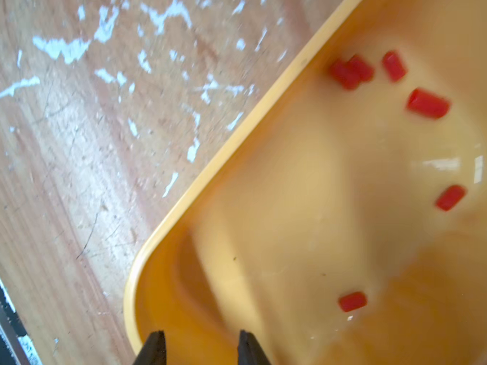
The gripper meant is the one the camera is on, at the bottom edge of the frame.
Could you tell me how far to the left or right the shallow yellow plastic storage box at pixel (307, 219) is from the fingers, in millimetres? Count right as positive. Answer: +72
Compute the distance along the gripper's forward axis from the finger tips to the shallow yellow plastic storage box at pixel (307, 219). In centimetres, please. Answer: 9.8
